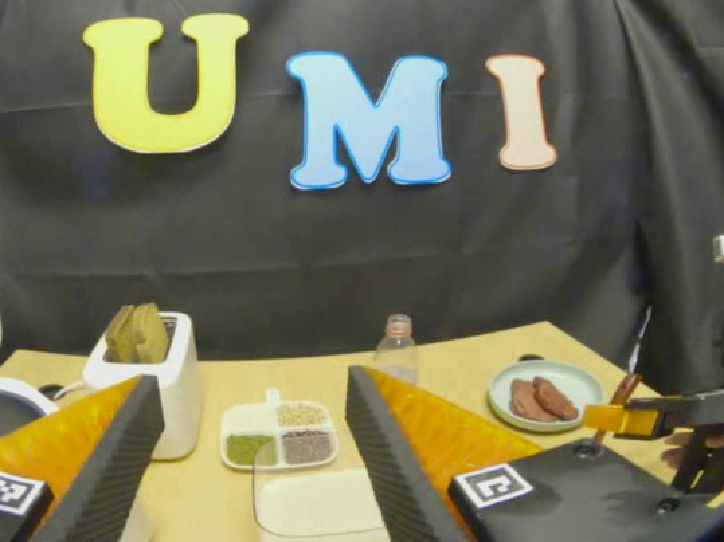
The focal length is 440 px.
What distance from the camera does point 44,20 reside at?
0.60 meters

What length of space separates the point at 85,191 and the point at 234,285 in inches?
16.20

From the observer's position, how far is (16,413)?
0.39 metres

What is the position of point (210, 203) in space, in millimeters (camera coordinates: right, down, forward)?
(-321, -160, 854)

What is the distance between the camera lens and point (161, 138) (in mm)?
777

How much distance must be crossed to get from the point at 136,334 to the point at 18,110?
0.66m

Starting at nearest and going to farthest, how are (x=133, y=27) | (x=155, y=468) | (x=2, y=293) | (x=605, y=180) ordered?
(x=155, y=468), (x=133, y=27), (x=2, y=293), (x=605, y=180)

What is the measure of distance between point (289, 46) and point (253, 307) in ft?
2.21

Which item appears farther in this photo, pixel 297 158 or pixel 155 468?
pixel 297 158

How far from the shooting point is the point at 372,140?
2.962 feet

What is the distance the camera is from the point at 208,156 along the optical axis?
821 millimetres

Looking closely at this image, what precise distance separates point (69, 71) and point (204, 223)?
503mm

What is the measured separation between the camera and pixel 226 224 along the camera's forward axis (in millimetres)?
878

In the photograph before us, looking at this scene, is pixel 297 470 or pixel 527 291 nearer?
pixel 297 470

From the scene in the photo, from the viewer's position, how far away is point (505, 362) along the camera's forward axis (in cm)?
87.2

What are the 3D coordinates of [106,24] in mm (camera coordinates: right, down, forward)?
(-529, -599, 653)

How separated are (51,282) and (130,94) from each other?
53.1cm

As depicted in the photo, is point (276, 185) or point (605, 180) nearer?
point (276, 185)

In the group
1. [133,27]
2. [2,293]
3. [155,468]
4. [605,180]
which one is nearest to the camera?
[155,468]

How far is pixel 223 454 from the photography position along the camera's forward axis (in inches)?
22.26

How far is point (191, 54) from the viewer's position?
74.2cm

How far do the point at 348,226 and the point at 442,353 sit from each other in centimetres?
38.9

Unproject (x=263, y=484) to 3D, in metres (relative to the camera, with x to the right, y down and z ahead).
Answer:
(-0.109, 0.346, 0.522)
